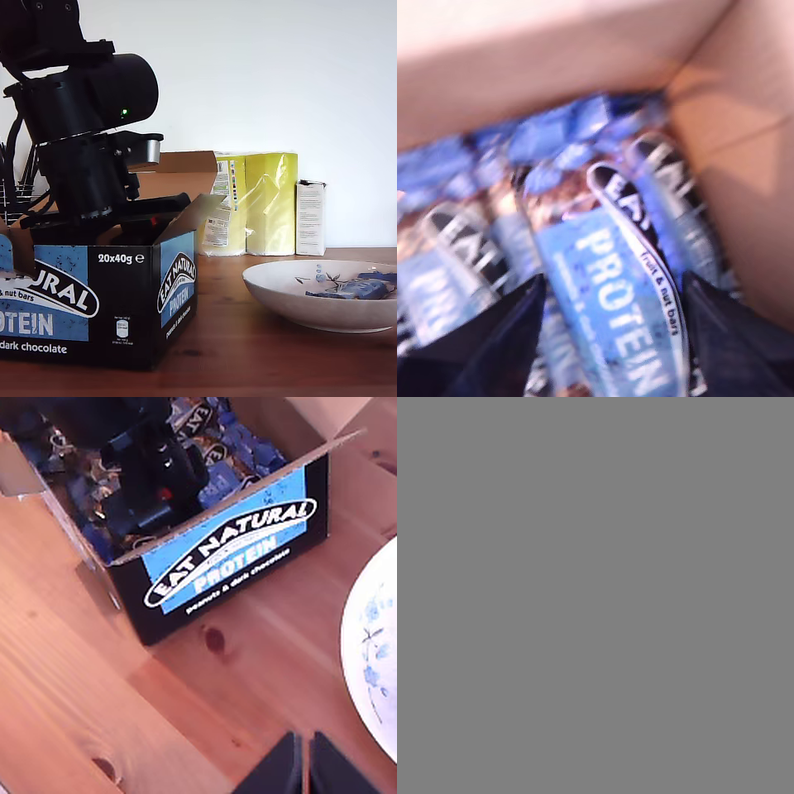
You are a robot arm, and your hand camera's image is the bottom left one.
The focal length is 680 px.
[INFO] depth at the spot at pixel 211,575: 40.5 cm
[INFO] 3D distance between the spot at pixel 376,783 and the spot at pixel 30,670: 21.7 cm
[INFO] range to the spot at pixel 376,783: 36.0 cm
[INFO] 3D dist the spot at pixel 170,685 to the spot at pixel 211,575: 7.1 cm
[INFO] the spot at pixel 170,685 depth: 41.3 cm
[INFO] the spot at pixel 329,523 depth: 46.0 cm
